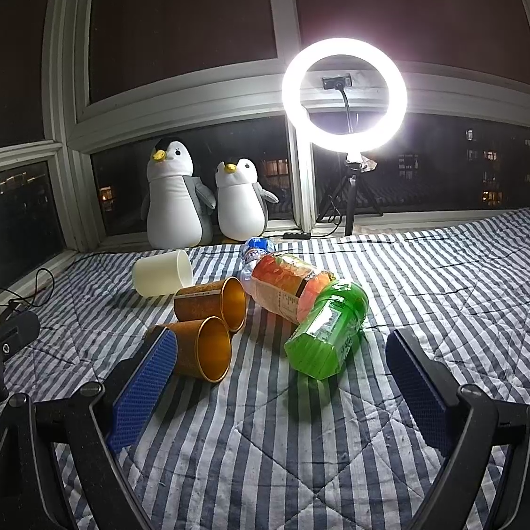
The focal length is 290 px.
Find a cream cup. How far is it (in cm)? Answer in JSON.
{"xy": [162, 273], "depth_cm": 47.7}
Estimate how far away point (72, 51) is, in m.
0.600
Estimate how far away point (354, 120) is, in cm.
62.7
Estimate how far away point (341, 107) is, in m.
0.625
